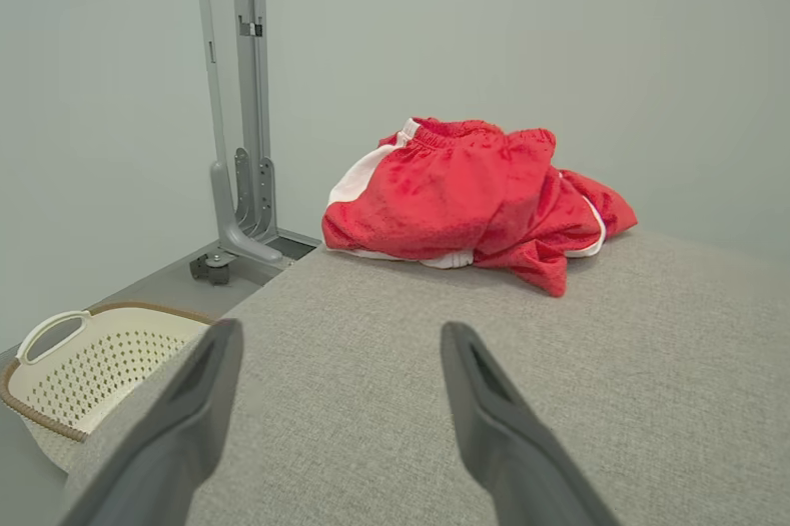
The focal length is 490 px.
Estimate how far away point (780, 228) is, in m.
0.65
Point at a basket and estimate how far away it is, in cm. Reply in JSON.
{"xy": [107, 366], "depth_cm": 73.5}
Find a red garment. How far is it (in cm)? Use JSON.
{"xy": [476, 201], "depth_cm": 34.5}
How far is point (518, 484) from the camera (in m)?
0.07
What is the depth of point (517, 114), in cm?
76.8
